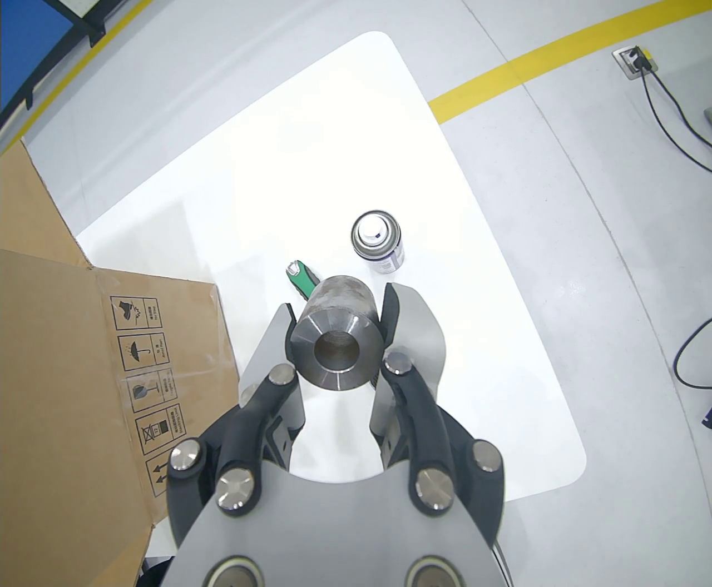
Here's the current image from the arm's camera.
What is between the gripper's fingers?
The gripper is holding a hollow metal cylinder.
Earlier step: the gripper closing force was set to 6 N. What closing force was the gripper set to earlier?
The gripper closing force was set to 6 N.
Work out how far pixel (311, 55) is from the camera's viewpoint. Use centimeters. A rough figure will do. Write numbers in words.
one hundred four centimetres
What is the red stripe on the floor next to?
The floor stripe is yellow, not red; it runs beside the white table.
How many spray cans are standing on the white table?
There is one spray can on the table.
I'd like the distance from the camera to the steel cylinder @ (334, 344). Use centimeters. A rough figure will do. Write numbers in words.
ten centimetres
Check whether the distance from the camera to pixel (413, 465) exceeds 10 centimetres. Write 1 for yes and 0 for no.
0
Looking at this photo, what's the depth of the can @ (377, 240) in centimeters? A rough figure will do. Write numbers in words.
twenty-three centimetres
